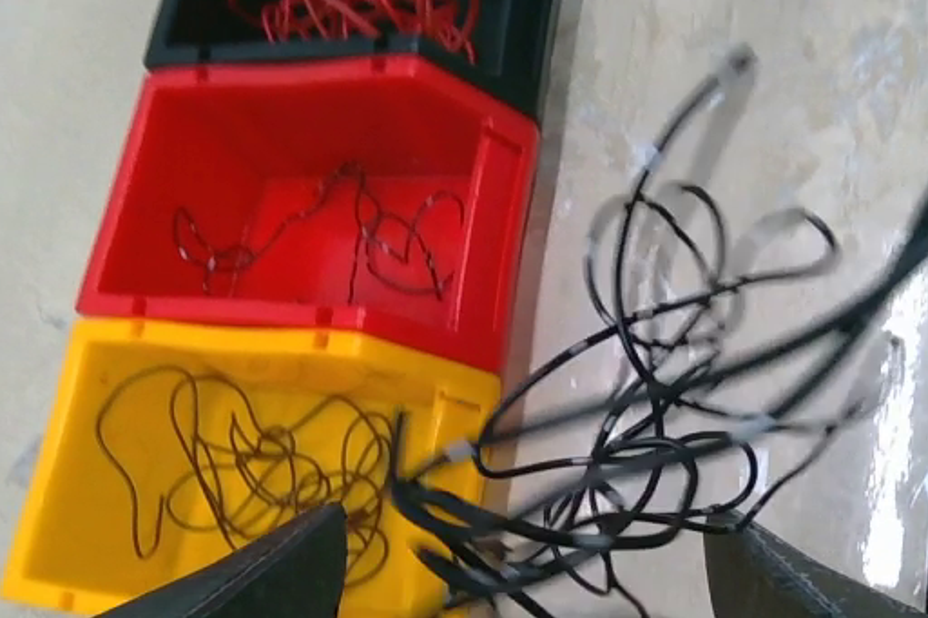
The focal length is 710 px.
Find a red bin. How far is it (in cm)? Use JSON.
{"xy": [298, 78], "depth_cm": 30.4}
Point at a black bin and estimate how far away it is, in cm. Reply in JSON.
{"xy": [533, 24], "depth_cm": 33.4}
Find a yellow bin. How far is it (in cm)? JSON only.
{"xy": [80, 550], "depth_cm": 29.6}
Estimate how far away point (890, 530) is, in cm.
28.4
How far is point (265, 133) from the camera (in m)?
0.35
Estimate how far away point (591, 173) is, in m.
0.35
